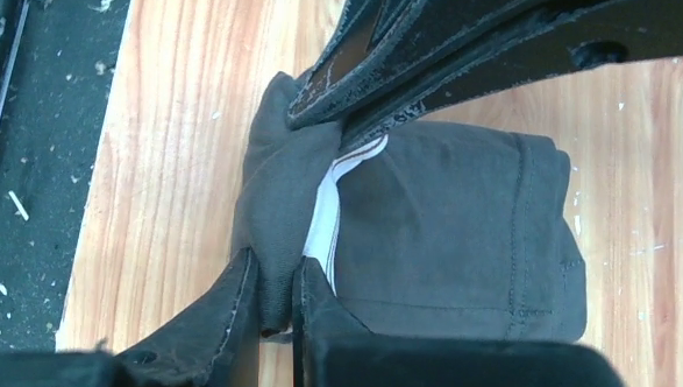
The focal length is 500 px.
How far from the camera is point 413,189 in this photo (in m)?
0.201

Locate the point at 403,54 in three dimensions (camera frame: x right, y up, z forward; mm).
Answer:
(13, 30, 110)

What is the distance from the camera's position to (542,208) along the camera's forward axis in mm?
226

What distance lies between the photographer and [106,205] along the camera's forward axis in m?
0.167

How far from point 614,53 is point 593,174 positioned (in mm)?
173

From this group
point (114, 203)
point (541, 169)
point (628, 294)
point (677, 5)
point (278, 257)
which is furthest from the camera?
point (628, 294)

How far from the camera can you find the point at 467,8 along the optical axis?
0.096m

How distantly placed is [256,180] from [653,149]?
0.225 meters

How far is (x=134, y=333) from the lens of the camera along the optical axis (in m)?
0.164

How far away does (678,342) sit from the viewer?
25.4cm

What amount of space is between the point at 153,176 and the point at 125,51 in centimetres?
4.7

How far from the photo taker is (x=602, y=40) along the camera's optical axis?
9.3 cm

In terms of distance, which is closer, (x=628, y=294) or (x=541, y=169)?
(x=541, y=169)

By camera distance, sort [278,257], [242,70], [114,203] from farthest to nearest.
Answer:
1. [242,70]
2. [114,203]
3. [278,257]

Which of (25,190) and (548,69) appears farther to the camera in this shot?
(25,190)

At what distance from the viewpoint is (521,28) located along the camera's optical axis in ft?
0.316

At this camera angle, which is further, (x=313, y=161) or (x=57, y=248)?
(x=57, y=248)

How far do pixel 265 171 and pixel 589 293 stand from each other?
0.177 meters

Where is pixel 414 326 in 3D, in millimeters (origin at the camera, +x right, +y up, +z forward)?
(28, -52, 197)

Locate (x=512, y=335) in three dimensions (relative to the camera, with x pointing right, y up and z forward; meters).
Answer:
(0.071, -0.059, 0.213)

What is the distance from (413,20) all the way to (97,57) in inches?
5.73

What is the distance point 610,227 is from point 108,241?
22.5 cm

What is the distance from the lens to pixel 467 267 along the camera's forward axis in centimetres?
20.8
